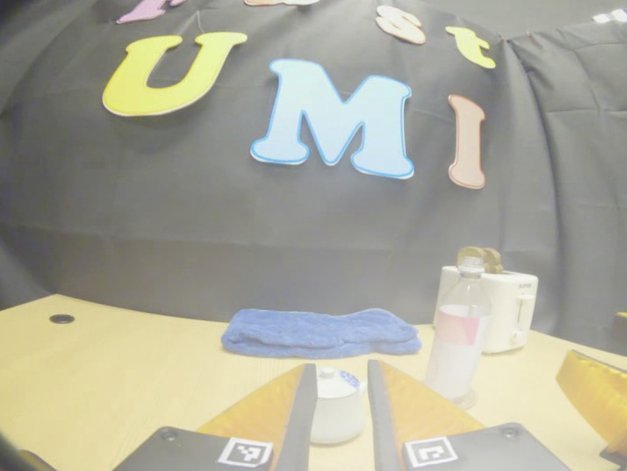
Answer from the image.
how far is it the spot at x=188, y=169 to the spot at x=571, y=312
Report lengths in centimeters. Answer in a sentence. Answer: The distance from the spot at x=188, y=169 to the spot at x=571, y=312 is 108.7 centimeters.
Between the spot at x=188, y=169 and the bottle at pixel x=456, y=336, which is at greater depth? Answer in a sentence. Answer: Of the spot at x=188, y=169 and the bottle at pixel x=456, y=336, the one farther from the camera is the spot at x=188, y=169.
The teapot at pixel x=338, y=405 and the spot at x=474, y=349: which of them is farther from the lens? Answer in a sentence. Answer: As for the teapot at pixel x=338, y=405 and the spot at x=474, y=349, the farther away is the spot at x=474, y=349.
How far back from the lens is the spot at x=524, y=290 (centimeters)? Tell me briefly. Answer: The depth at the spot at x=524, y=290 is 40.6 centimeters.
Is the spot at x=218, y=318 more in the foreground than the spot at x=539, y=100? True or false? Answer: true
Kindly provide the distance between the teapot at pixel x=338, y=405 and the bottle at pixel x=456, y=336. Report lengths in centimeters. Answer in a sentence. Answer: A straight line from the teapot at pixel x=338, y=405 to the bottle at pixel x=456, y=336 would be 15.3 centimeters long.
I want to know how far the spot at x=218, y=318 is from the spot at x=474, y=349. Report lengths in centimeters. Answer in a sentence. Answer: Between the spot at x=218, y=318 and the spot at x=474, y=349, the distance is 51.2 centimeters.
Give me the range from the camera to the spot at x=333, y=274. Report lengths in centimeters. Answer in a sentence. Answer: The range from the camera to the spot at x=333, y=274 is 61.8 centimeters.
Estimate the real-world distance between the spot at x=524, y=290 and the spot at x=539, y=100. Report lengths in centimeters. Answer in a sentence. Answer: The spot at x=524, y=290 and the spot at x=539, y=100 sit about 83.5 centimeters from each other.
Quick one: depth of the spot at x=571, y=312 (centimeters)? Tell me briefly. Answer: The spot at x=571, y=312 is at a depth of 54.1 centimeters.
